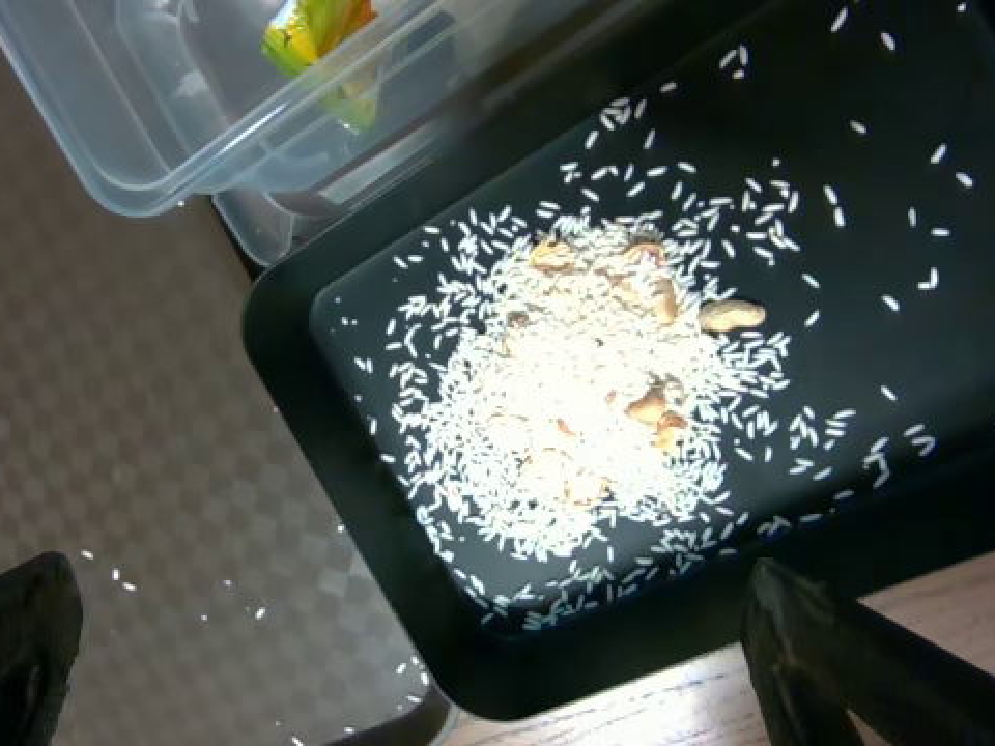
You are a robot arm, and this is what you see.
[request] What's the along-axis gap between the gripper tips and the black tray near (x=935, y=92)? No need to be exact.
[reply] Roughly 16 centimeters.
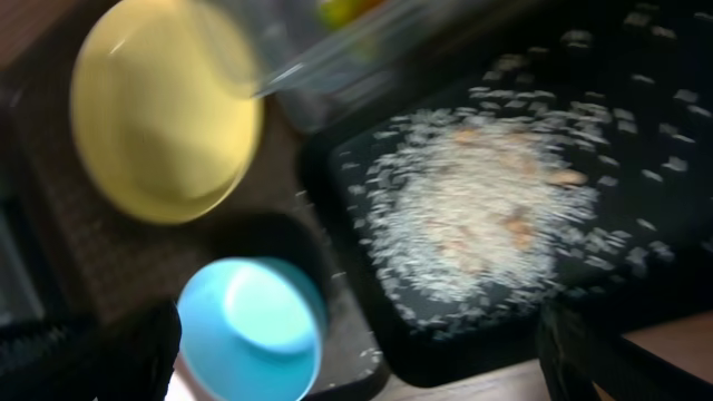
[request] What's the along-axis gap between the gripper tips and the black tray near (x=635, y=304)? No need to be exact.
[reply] Roughly 10 centimeters.
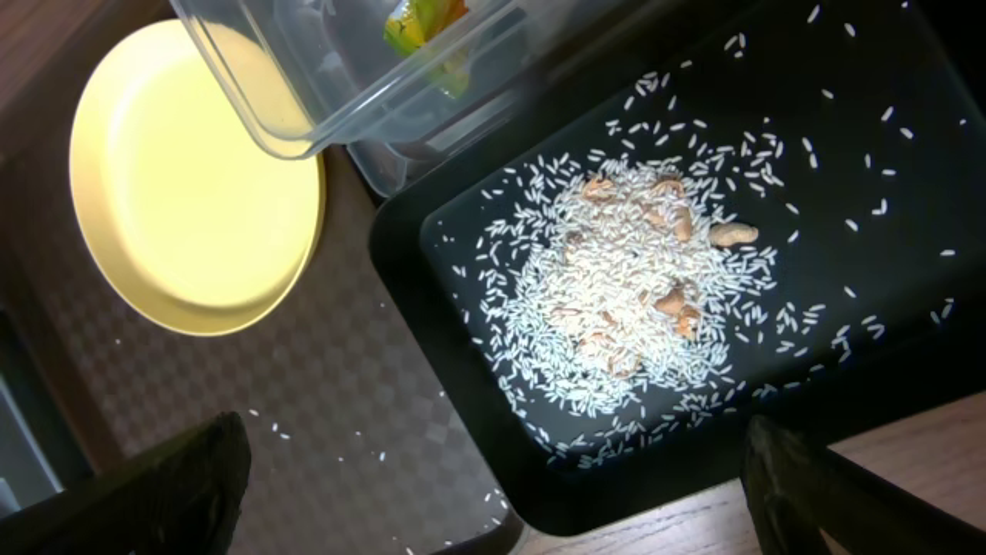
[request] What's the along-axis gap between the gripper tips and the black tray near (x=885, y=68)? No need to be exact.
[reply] Roughly 16 centimeters.
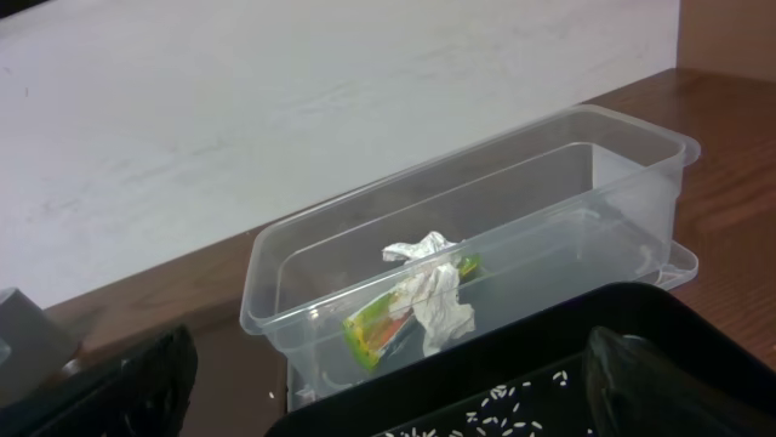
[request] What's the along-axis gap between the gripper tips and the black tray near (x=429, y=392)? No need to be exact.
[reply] Roughly 12 centimeters.
